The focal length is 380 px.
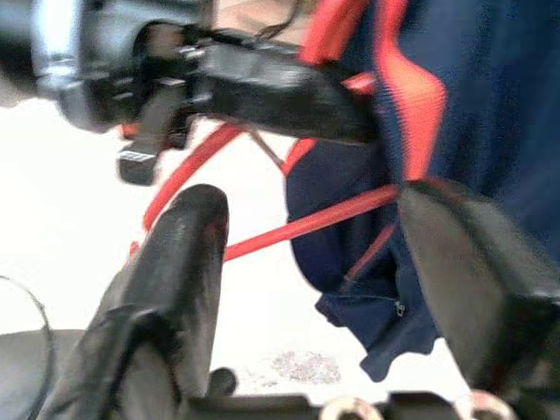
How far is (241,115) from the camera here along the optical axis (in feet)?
0.426

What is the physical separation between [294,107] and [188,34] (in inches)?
1.68

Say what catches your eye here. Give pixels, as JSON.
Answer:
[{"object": "garment", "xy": [469, 113]}]

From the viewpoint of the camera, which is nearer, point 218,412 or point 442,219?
point 218,412

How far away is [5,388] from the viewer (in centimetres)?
23.7

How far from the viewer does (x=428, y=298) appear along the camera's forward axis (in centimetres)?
8.8

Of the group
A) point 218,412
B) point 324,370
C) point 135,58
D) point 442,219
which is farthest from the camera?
point 324,370

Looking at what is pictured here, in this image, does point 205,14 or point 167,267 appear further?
point 205,14

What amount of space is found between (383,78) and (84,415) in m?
0.119

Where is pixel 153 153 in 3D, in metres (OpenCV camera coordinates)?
(-0.042, -0.019, 0.126)

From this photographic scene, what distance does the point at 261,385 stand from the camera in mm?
750

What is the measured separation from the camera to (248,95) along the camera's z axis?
12.6 centimetres

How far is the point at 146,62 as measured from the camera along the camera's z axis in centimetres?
12.4

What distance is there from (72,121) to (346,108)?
0.318ft

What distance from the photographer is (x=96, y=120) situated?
135 millimetres

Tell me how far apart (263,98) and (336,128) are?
27 millimetres

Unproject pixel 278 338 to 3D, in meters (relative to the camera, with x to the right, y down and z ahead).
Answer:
(-0.003, 0.272, 0.798)

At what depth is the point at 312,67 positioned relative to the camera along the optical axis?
0.126m
